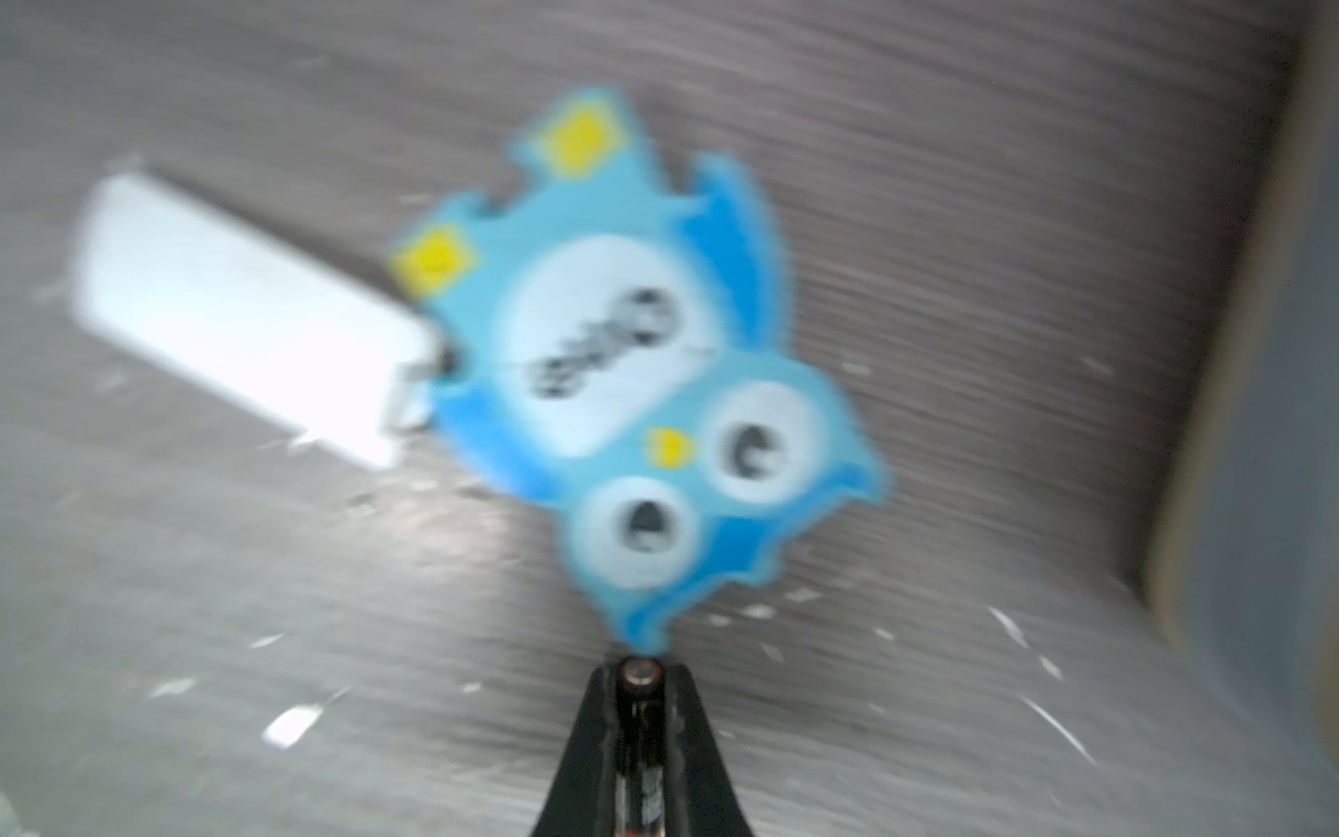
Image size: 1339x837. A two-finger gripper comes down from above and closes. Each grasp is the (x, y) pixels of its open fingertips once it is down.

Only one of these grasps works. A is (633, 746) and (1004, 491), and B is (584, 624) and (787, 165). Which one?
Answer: B

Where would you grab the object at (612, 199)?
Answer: [[467, 505], [823, 232]]

